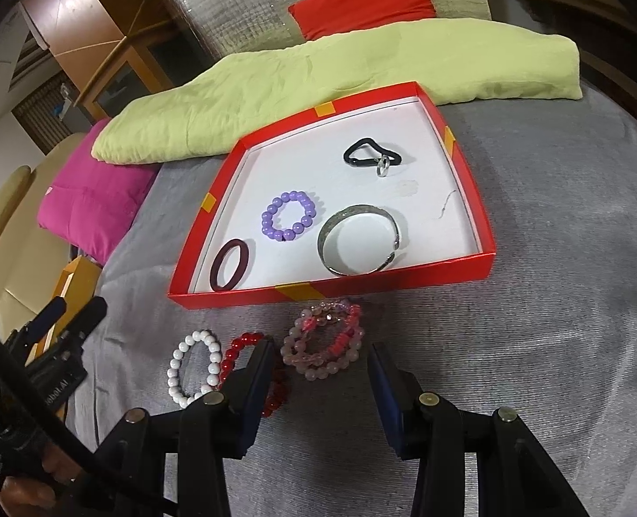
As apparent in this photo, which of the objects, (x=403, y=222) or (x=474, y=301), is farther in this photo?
(x=403, y=222)

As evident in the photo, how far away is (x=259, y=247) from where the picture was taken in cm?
24.3

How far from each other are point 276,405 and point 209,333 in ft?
0.311

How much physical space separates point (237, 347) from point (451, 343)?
0.150 metres

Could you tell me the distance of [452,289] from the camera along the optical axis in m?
0.157

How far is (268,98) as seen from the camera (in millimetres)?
348

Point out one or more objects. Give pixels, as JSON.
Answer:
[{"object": "pink bead bracelets", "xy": [324, 340]}]

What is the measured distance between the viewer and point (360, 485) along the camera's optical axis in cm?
11.0

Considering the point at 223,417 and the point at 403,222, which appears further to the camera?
the point at 403,222

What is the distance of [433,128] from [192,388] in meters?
0.342

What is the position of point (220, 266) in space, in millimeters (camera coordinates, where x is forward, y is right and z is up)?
(253, -96, -7)

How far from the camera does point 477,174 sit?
0.201 meters

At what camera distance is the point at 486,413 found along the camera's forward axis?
0.107 metres

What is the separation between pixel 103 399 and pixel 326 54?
1.890ft

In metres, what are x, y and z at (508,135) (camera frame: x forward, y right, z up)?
(0.216, 0.203, 0.137)

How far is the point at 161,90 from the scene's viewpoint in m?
0.677

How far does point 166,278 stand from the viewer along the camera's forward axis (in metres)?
0.292

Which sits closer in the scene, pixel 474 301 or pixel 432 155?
pixel 474 301
